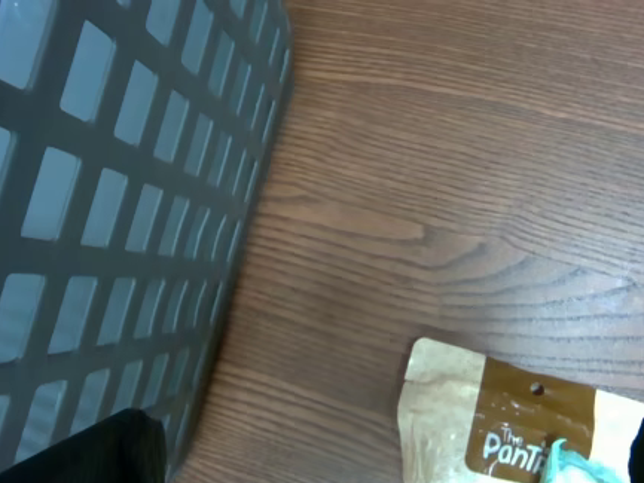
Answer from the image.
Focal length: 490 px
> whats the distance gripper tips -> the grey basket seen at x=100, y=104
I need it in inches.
5.1 inches
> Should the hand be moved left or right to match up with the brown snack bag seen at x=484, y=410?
right
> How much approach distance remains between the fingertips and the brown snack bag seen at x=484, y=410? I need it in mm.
141 millimeters
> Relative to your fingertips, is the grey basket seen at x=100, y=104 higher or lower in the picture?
higher
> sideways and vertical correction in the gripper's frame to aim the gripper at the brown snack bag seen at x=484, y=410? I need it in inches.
right by 2.1 inches, then down by 4.8 inches
